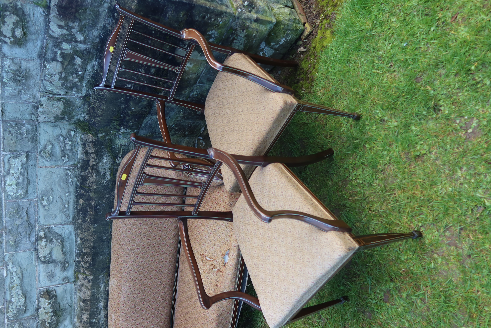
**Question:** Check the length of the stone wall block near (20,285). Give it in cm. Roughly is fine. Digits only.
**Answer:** 29

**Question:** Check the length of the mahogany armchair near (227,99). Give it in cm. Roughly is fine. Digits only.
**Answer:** 103

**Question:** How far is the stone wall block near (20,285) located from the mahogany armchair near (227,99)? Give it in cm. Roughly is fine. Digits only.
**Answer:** 120

